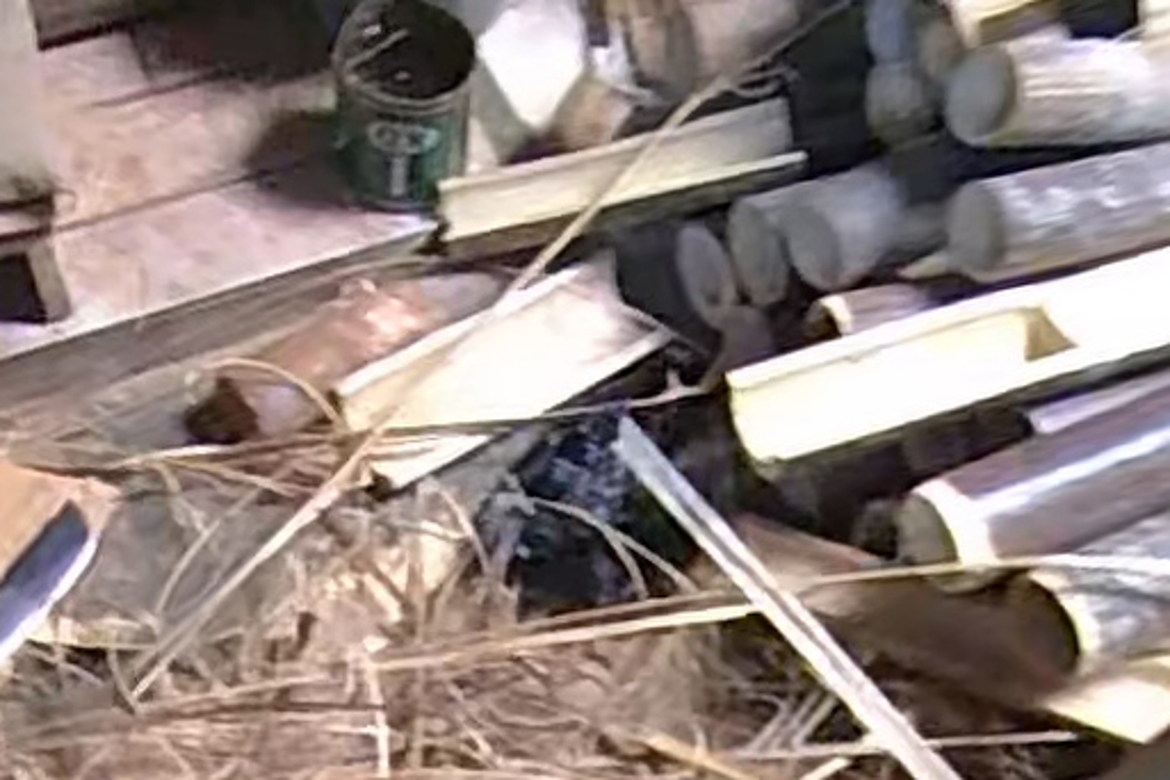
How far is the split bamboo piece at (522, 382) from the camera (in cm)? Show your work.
Opposite edges: (368, 475), (666, 327)
Physical span ≈ 23.1 cm
Span in the image = √((666 − 368)² + (475 − 327)²) = 333 px
Focal length ≈ 1500 px
Distance from the camera = focal length × physical span / span in the image = 1500 × 23.1 / 333 = 104.1 cm
